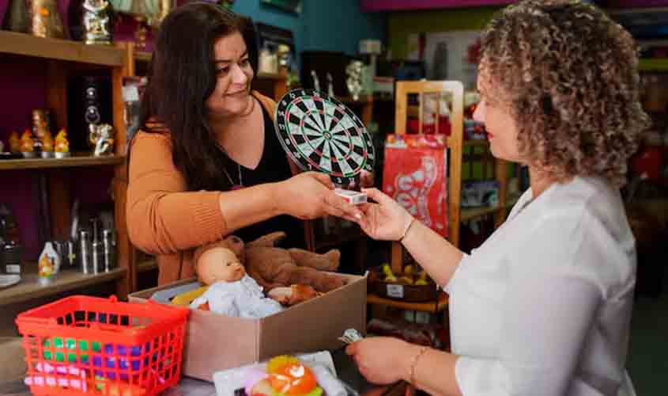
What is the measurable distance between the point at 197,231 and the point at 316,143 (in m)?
0.36

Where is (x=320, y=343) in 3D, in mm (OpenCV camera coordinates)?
(-26, 284, 1291)

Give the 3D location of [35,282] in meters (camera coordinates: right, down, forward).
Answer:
(-1.25, 0.35, 2.75)

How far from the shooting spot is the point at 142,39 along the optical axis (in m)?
3.56

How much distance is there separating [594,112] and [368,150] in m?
0.77

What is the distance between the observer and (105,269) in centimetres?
301

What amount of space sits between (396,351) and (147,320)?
0.47 metres

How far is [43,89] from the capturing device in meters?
3.14

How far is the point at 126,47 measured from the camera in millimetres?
3004

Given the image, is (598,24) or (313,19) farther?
(313,19)

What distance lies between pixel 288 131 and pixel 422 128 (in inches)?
99.0

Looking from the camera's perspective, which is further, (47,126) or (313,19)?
(313,19)

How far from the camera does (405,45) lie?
289 inches

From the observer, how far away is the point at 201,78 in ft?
5.41

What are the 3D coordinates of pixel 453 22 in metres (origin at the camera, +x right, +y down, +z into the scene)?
(1.30, -1.90, 7.16)

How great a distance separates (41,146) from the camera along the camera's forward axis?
2.84 meters

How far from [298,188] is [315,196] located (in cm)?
4

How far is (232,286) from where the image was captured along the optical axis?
1.33 meters

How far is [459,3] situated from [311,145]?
543cm

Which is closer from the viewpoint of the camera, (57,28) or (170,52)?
(170,52)

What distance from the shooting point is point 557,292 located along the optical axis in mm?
951

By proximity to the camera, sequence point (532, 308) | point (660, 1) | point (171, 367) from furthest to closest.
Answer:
1. point (660, 1)
2. point (171, 367)
3. point (532, 308)

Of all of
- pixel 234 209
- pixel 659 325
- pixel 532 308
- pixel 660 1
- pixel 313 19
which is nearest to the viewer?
pixel 532 308
